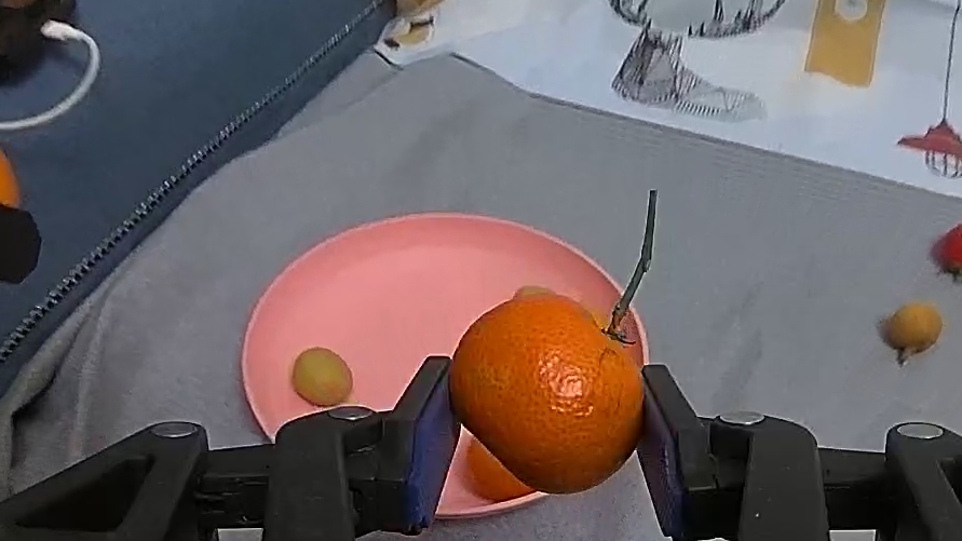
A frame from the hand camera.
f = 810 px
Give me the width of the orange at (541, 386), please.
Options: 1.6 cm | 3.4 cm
3.4 cm
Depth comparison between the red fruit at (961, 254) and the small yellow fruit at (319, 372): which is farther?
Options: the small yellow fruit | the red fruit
the red fruit
